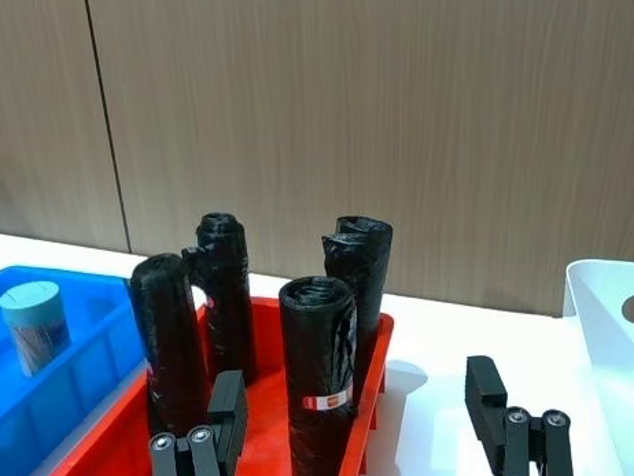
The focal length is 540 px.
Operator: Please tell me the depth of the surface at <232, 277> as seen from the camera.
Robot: The surface at <232, 277> sits about 453 millimetres away.
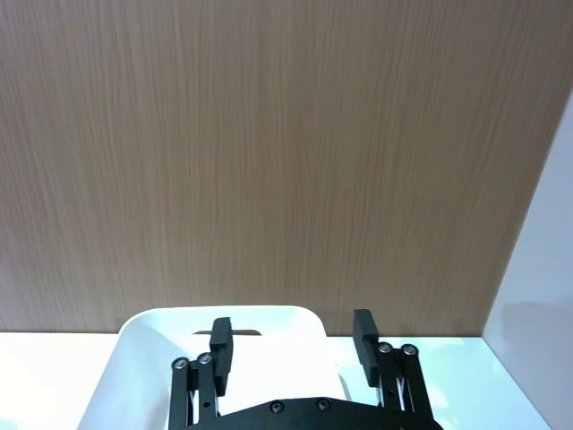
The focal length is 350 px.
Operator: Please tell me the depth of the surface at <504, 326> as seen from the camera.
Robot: The surface at <504, 326> sits about 460 millimetres away.
